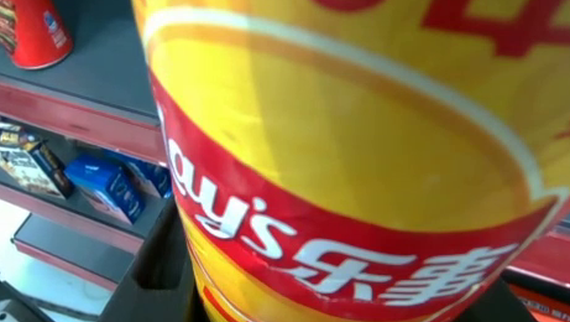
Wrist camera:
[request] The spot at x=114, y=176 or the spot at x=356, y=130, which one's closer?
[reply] spot at x=356, y=130
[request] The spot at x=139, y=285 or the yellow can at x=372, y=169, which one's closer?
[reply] yellow can at x=372, y=169
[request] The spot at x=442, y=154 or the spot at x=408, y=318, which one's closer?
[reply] spot at x=442, y=154
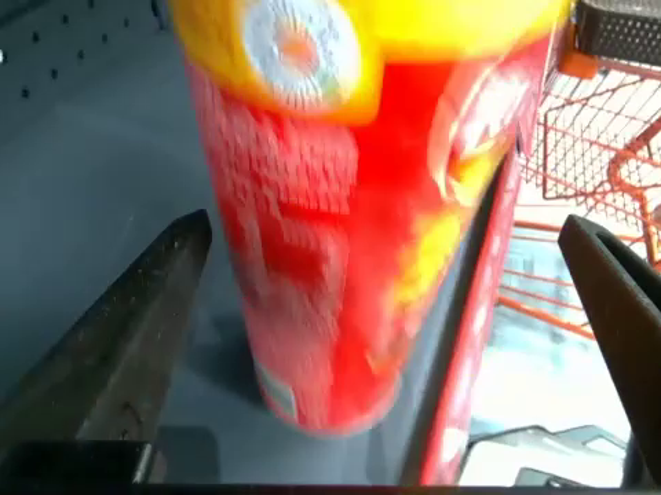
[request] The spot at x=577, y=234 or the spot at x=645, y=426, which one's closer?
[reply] spot at x=645, y=426
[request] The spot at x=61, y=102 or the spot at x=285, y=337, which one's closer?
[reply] spot at x=285, y=337
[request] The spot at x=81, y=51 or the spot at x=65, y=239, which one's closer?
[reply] spot at x=65, y=239
